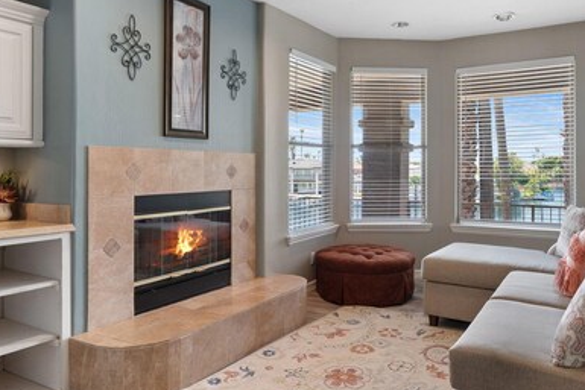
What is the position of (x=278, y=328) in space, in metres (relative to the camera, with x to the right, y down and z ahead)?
(-0.09, 0.96, 3.53)

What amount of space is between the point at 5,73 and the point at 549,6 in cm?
412

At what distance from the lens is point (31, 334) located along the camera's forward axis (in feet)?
8.92

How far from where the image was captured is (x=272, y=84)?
424 cm

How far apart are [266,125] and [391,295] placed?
1865mm

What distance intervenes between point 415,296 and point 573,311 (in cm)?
285

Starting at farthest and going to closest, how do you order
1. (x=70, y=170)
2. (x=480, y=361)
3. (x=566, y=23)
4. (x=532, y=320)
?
(x=566, y=23) → (x=70, y=170) → (x=532, y=320) → (x=480, y=361)

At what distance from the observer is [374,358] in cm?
313

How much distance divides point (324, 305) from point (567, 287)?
6.94ft

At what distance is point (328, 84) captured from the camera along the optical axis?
5106 mm

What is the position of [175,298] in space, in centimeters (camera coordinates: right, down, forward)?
(-79, 70, 337)

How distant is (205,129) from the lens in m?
3.63

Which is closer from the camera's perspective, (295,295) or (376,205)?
(295,295)

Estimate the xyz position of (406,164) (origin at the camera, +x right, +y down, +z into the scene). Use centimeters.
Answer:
(128, -34, 523)

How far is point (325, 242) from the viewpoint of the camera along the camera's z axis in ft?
16.8

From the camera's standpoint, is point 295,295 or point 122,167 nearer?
point 122,167

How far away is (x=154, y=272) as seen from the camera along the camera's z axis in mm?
3243

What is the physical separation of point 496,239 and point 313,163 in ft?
6.70

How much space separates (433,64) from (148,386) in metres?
4.18

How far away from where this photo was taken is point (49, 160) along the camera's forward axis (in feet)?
9.37

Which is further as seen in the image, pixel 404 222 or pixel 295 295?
pixel 404 222

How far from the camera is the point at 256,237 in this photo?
4164 millimetres

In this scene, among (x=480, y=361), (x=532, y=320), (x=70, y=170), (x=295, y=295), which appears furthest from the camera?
(x=295, y=295)
